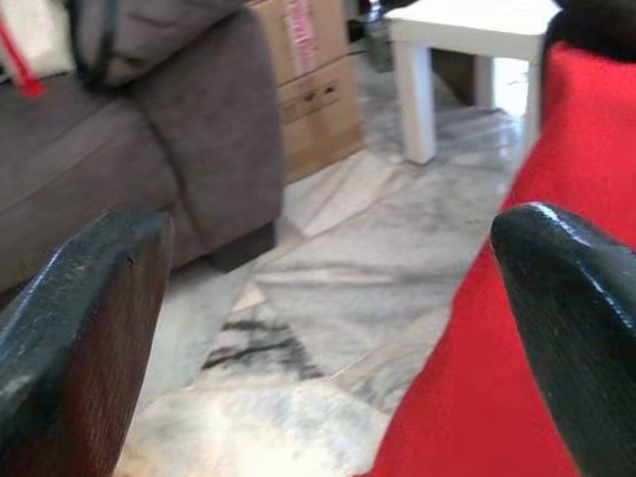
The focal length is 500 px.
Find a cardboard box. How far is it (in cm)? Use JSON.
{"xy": [318, 104], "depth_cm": 109.9}
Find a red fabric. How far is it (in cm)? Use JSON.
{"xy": [579, 167], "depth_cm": 38.8}
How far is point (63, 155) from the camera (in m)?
0.69
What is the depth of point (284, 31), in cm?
100.2
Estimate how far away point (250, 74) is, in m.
0.81
